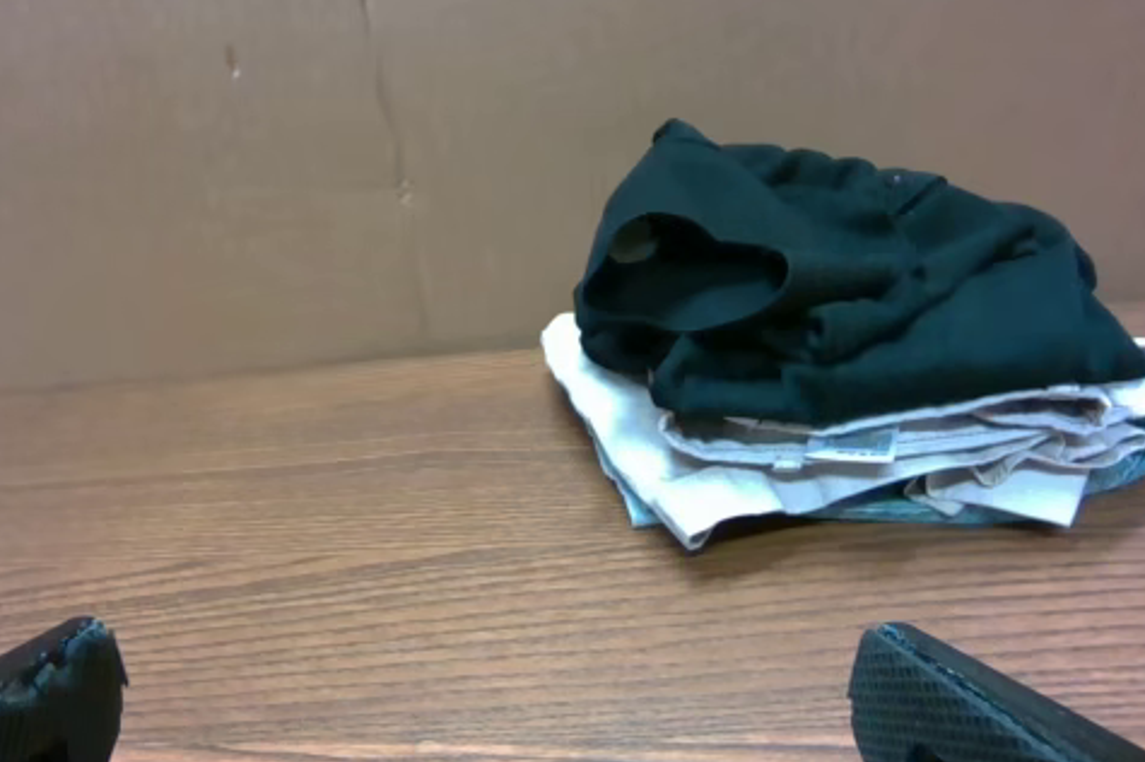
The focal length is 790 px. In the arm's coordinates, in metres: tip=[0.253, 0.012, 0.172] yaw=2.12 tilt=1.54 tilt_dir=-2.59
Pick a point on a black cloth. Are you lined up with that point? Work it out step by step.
Black cloth: at (820, 290)
Where the gripper would land if lowered vertically: below the picture
Gap right in the picture ≈ 0.139 m
Gap up in the picture ≈ 0.254 m
Picture right, in the arm's axes = (cos(yaw), sin(yaw)) = (cos(2.12), sin(2.12)) = (-0.522, 0.853)
Picture up, in the arm's axes = (-sin(yaw), cos(yaw)) = (-0.853, -0.522)
Move = gap right * picture right + gap up * picture up = 0.139 * (-0.522, 0.853) + 0.254 * (-0.853, -0.522) = (-0.289, -0.014) m
Target = tip + move = (0.253, 0.012) + (-0.289, -0.014) = (-0.036, -0.002) m
Distance to move = sqrt((-0.289)^2 + (-0.014)^2) = 0.289 m
Lined up (within 0.02 m)? 0.289 >= 0.02, so no
